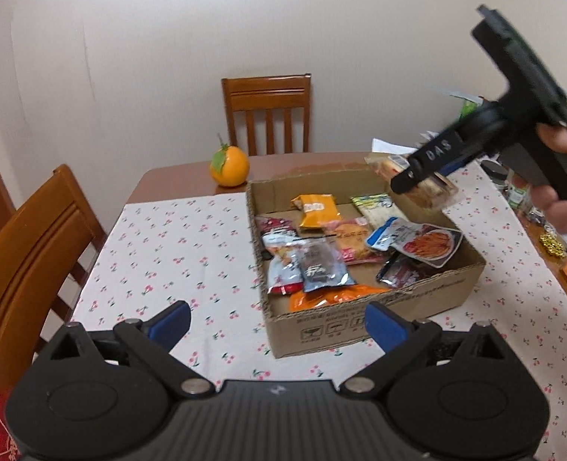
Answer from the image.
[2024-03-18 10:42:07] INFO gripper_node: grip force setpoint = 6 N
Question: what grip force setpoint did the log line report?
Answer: 6 N

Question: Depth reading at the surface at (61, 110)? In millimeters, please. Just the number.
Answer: 963

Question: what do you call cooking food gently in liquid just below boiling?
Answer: simmering

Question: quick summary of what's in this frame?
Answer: An open cardboard box of packaged snacks sits on a patterned tablecloth with an orange fruit behind it, while a hand-held black gripper holds a packet over the box.

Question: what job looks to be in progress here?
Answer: moving packets in or out of a box

